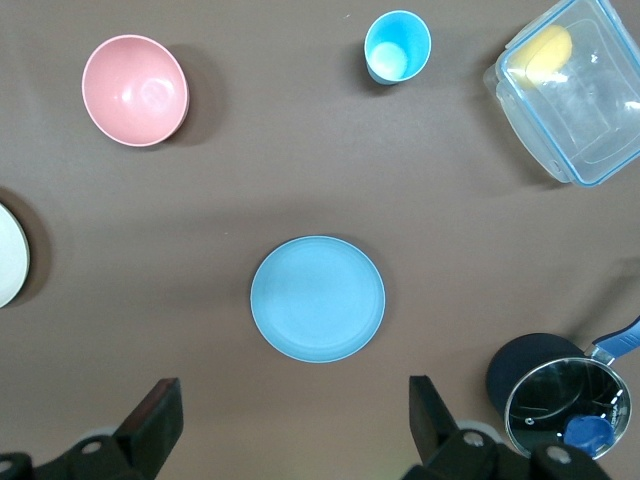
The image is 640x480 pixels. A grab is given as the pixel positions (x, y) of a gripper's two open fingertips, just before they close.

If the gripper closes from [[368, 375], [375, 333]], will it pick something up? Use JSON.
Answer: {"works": false, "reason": "finger_hits_object"}

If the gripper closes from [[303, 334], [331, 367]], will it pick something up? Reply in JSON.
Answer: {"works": false, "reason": "slips"}

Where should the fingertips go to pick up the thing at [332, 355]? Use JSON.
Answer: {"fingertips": [[315, 369], [316, 332]]}

